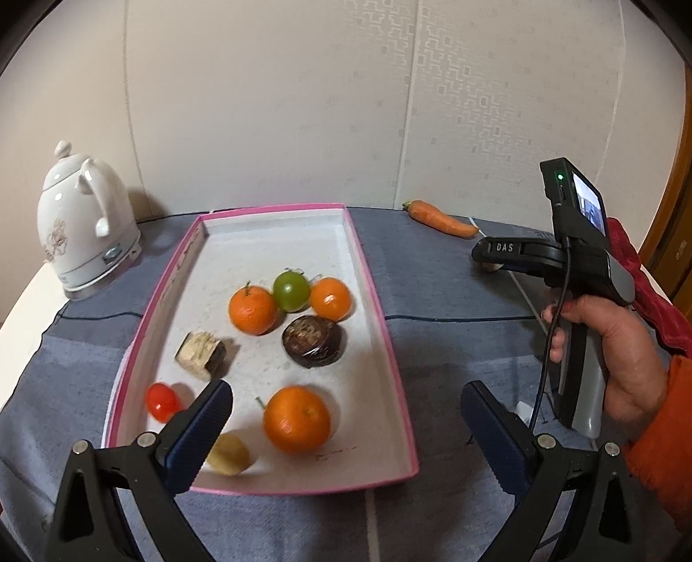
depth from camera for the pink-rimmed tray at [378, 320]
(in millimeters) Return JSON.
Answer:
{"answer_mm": 195}
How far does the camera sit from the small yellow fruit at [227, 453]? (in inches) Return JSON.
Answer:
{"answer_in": 4.7}
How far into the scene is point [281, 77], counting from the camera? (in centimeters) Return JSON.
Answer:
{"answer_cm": 26.3}
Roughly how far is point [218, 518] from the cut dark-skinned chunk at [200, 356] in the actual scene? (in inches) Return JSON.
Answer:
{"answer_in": 4.3}
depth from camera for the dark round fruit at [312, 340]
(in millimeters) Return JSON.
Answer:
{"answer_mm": 182}
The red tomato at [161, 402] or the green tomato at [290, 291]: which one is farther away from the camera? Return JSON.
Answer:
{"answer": "green tomato"}
